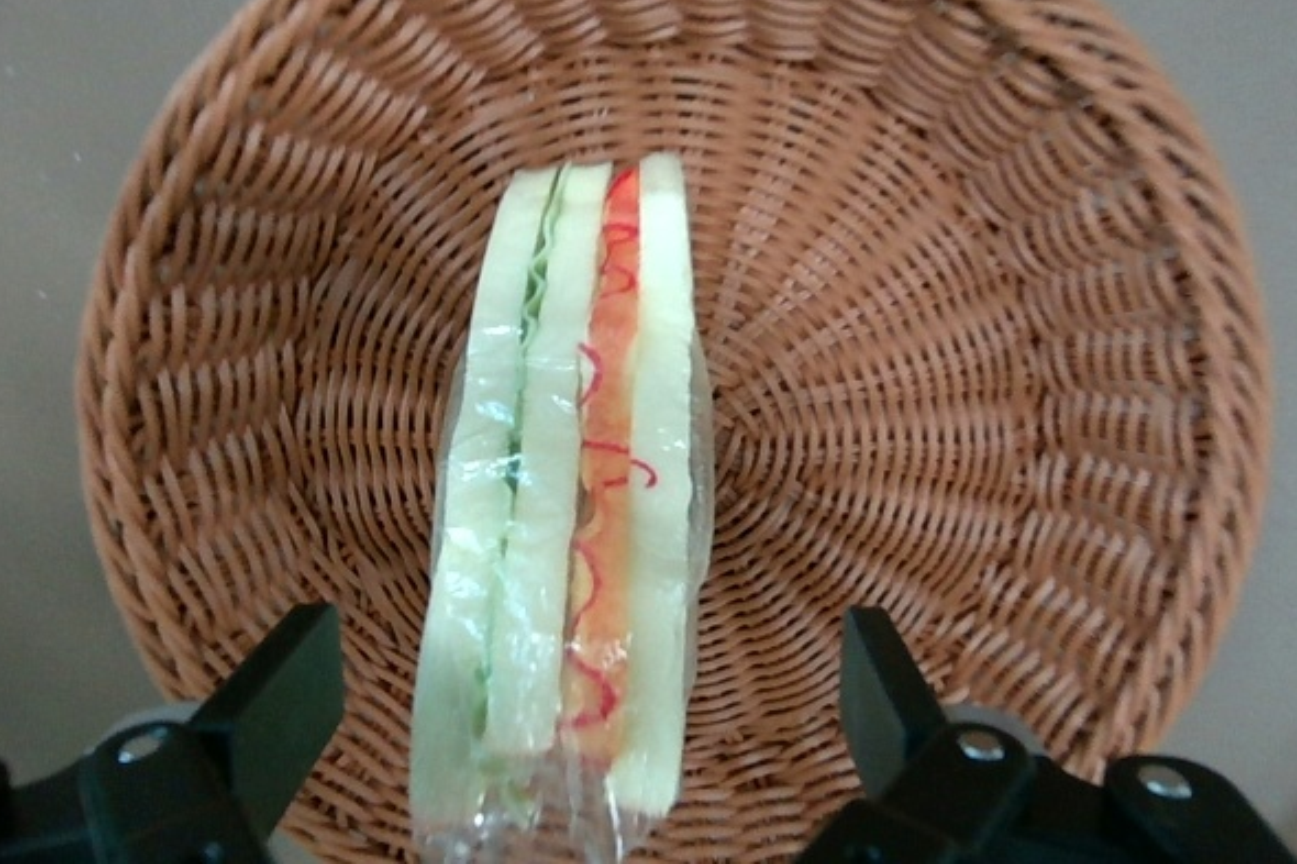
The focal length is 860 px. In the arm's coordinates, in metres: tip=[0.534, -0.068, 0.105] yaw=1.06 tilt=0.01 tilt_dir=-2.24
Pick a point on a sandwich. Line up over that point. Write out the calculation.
Sandwich: at (574, 513)
Going straight down, the gripper lands at: (597, 620)
Error right in the picture ~ -0.005 m
Error up in the picture ~ 0.020 m
Picture right, in the arm's axes = (cos(yaw), sin(yaw)) = (cos(1.06), sin(1.06)) = (0.489, 0.872)
Picture up, in the arm's axes = (-sin(yaw), cos(yaw)) = (-0.872, 0.489)
Move = error right * picture right + error up * picture up = -0.005 * (0.489, 0.872) + 0.020 * (-0.872, 0.489) = (-0.020, 0.005) m
Goal = tip + move = (0.534, -0.068) + (-0.020, 0.005) = (0.514, -0.063) m
Length of the move = sqrt((-0.020)**2 + 0.005**2) = 0.021 m
Lined up before moving (within 0.02 m)? 0.021 >= 0.02, so no
